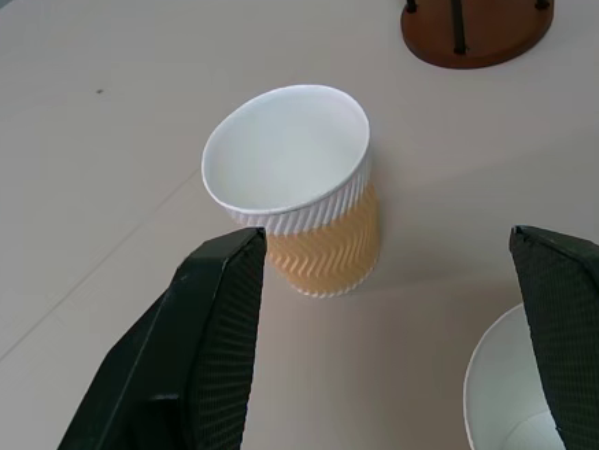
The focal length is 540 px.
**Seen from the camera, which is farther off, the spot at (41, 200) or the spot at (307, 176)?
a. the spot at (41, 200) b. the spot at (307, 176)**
a

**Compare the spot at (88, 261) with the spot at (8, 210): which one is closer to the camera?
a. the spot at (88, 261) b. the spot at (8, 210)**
a

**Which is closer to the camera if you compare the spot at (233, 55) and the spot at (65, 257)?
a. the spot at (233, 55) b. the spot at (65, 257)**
b

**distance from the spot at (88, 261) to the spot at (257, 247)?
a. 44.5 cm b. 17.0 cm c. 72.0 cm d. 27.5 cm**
d

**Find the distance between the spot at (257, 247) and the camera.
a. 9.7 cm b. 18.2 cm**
a

